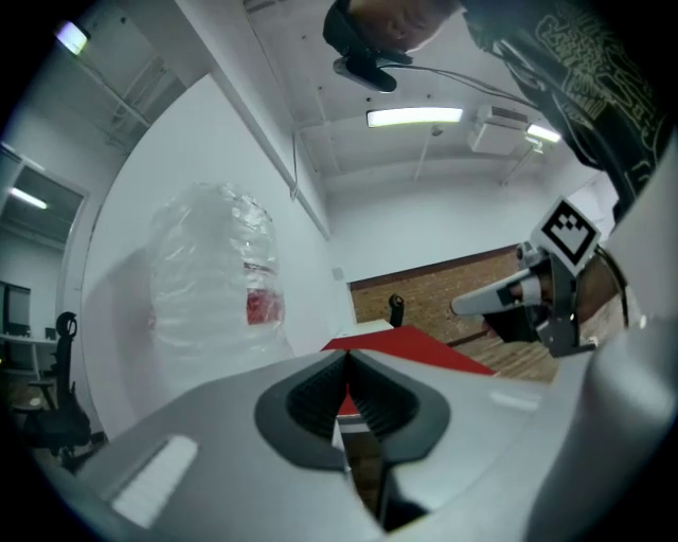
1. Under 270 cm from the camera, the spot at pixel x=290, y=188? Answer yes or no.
Yes.
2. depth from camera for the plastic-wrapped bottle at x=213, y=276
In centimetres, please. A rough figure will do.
The plastic-wrapped bottle at x=213, y=276 sits about 18 cm away.
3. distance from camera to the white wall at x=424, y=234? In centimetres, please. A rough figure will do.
Maybe 219 cm.
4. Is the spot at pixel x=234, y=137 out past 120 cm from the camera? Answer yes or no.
No.
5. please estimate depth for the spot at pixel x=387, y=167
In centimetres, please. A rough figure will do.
Maybe 208 cm.
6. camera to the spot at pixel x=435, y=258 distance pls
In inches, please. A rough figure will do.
I'd say 84 in.
